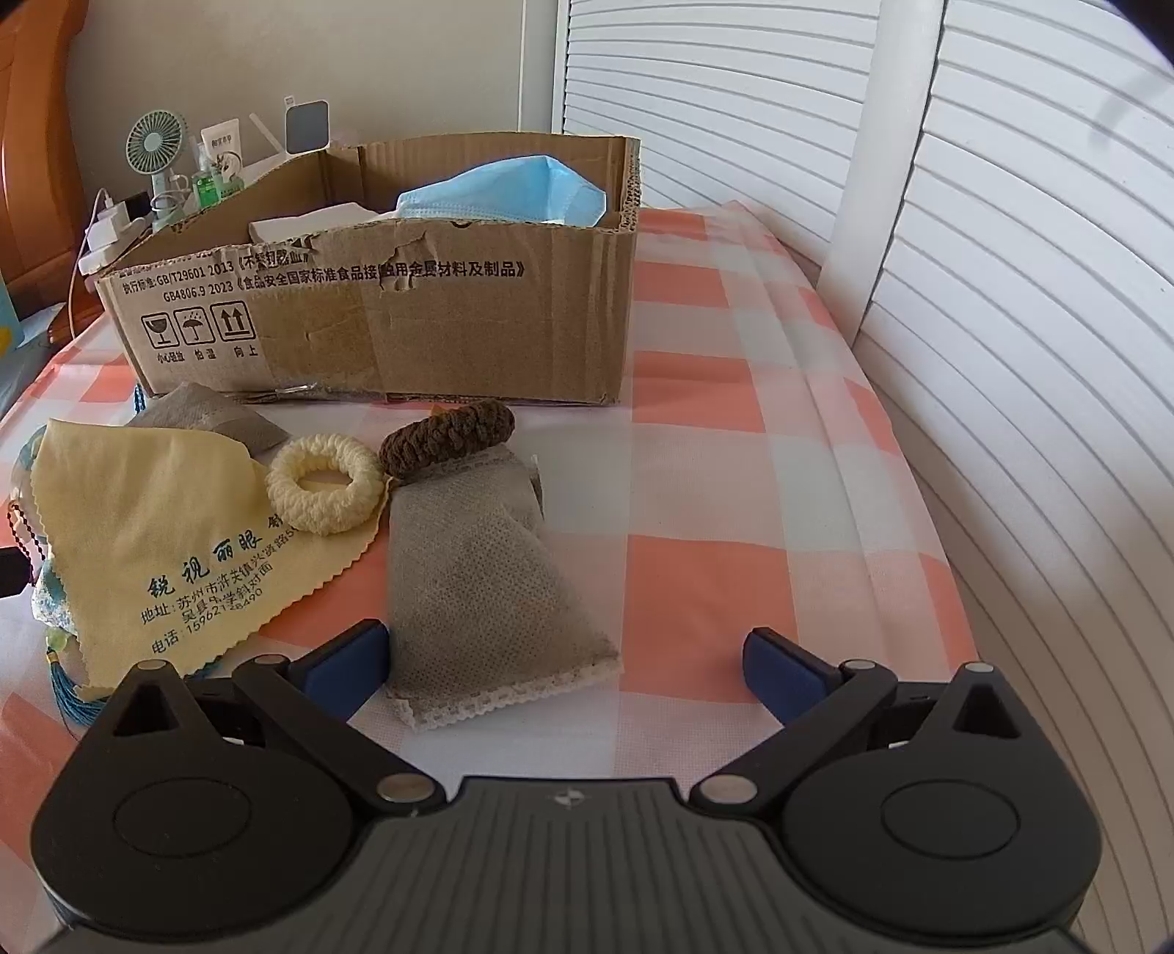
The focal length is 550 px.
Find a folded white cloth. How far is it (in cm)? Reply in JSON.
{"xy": [307, 219], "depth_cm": 31.5}
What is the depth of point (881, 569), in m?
0.17
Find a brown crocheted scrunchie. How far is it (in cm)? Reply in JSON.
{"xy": [447, 439], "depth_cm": 17.0}
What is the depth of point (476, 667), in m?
0.13
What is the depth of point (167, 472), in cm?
15.5
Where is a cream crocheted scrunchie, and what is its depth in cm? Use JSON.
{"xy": [327, 483], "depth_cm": 18.2}
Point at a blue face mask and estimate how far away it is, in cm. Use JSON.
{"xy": [505, 194], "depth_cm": 28.4}
